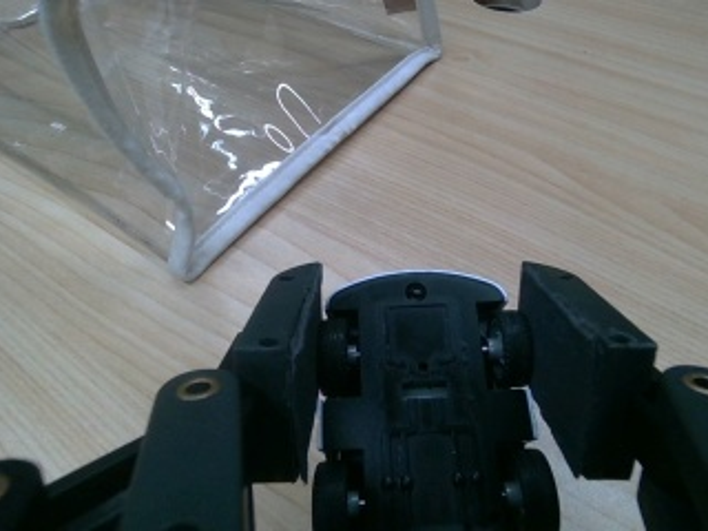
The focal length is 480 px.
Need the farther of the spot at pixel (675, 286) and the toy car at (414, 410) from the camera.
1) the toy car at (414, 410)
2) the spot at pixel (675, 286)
2
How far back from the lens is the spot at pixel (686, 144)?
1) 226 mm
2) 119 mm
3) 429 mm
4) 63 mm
1
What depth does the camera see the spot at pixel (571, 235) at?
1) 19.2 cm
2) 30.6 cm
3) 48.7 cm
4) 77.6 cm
1
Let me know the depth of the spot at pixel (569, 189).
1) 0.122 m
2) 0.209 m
2
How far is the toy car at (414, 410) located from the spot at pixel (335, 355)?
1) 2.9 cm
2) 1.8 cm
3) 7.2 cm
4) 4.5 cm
2
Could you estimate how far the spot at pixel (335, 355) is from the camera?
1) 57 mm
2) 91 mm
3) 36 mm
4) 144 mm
2
